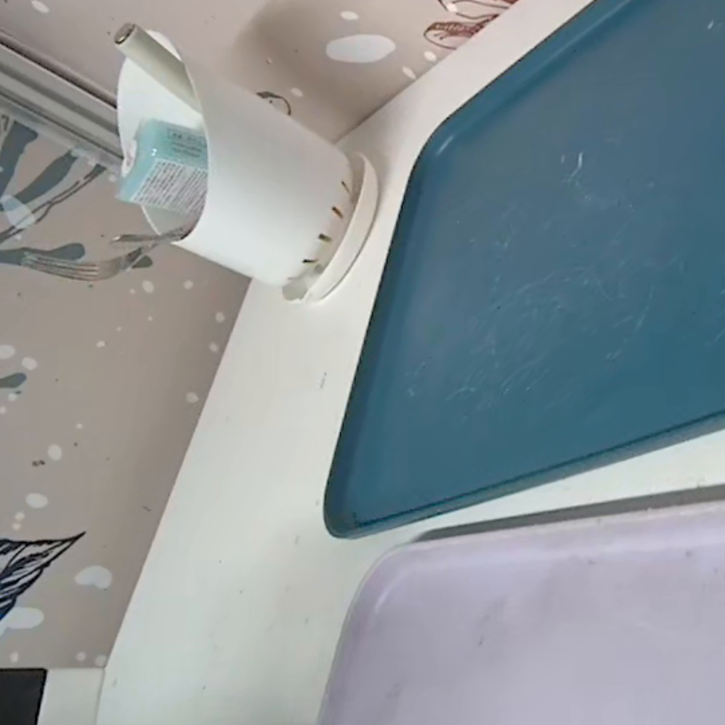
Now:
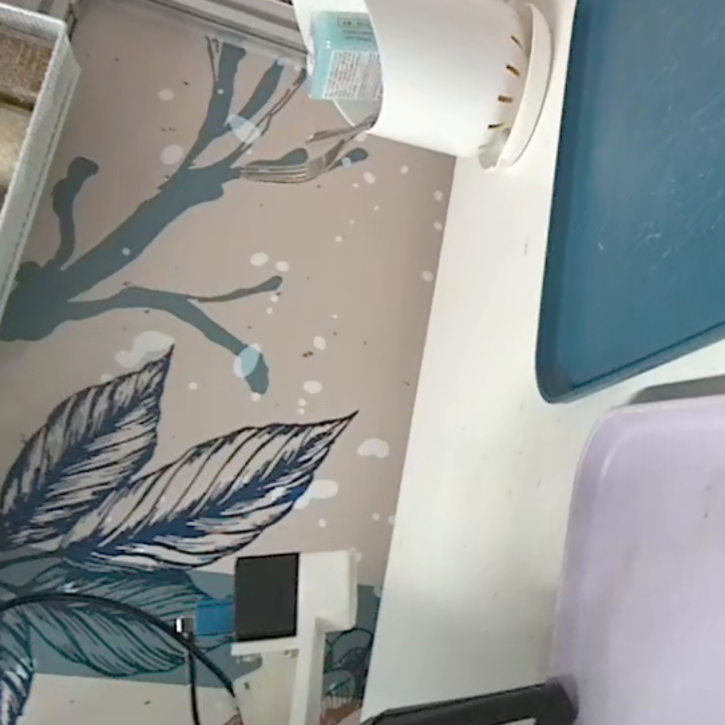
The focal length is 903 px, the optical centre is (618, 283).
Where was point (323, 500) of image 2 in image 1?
[20, 631]
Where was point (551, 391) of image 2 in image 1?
[337, 526]
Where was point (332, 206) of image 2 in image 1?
[101, 309]
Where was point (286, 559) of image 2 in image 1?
[31, 674]
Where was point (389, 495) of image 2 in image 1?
[107, 631]
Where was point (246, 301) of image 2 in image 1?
out of view
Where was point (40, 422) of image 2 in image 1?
out of view
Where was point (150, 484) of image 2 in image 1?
out of view
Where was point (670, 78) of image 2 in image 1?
[499, 252]
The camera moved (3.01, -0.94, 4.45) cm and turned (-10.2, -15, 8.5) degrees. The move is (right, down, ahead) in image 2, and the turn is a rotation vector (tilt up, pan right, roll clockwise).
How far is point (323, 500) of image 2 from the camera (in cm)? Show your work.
Same point in image 1: (20, 631)
Lens distortion: small, but non-square pixels can throw off triangulation
Depth ≈ 81.3 cm
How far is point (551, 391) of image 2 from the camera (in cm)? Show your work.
Same point in image 1: (337, 526)
Lens distortion: small, but non-square pixels can throw off triangulation
Depth ≈ 47.4 cm
